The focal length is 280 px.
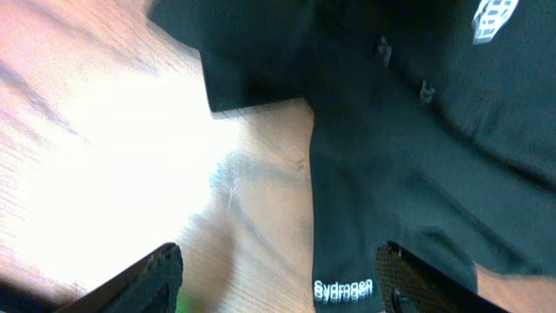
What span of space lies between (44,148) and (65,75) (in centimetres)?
5.3

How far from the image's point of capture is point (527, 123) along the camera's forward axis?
0.718ft

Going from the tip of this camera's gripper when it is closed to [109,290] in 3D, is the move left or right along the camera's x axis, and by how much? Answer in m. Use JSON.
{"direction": "left", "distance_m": 0.037}

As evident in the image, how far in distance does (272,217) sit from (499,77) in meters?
0.199

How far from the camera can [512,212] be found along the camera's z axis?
24.2 centimetres

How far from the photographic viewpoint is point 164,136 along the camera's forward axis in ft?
0.639

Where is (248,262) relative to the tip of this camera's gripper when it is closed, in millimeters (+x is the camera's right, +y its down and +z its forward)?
(-26, 53, 138)

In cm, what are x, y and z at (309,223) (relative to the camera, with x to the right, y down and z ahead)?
(2.4, 5.4, 22.9)

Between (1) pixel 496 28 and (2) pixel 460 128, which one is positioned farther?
(2) pixel 460 128

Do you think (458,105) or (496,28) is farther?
(458,105)

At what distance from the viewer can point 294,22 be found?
0.181 metres

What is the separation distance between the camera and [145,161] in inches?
7.81

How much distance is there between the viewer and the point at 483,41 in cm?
19.3

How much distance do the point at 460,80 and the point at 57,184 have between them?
0.299 metres

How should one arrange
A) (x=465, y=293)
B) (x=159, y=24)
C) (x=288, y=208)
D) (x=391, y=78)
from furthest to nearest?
1. (x=288, y=208)
2. (x=391, y=78)
3. (x=159, y=24)
4. (x=465, y=293)

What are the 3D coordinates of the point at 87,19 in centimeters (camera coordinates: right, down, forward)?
(-11.6, -8.3, 16.8)

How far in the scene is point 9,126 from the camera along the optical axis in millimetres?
182

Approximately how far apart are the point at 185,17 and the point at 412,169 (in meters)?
0.196

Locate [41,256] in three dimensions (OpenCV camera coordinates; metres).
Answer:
(-0.181, 0.075, 0.212)

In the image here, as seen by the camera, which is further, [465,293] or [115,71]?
[115,71]

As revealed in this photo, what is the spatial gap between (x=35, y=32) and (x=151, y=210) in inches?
5.21

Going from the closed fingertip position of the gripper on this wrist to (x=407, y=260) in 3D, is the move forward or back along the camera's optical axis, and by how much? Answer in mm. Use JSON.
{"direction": "back", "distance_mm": 17}

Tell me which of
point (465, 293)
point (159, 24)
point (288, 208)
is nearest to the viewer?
point (465, 293)

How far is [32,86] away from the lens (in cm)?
17.6

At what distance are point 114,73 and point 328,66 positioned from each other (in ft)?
0.459

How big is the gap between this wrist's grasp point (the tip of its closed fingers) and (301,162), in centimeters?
12.1

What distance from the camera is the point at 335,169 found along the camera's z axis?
217 millimetres
